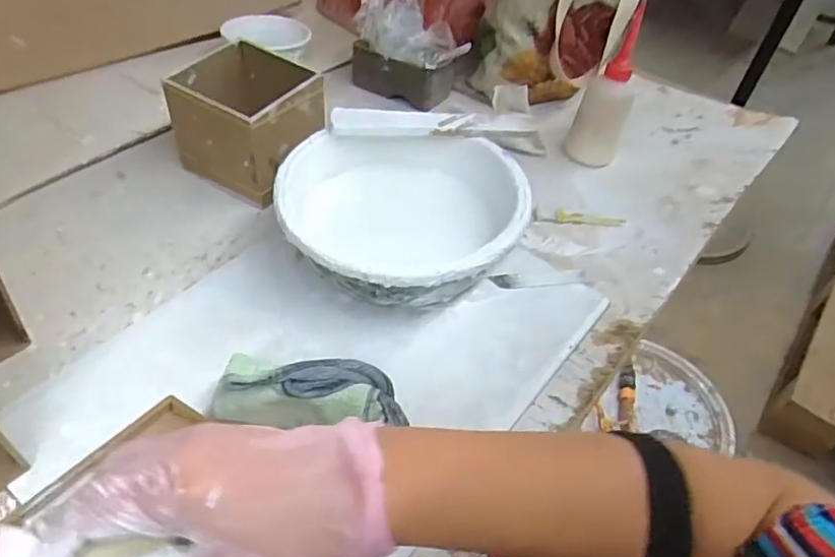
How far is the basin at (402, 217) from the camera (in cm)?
54.8
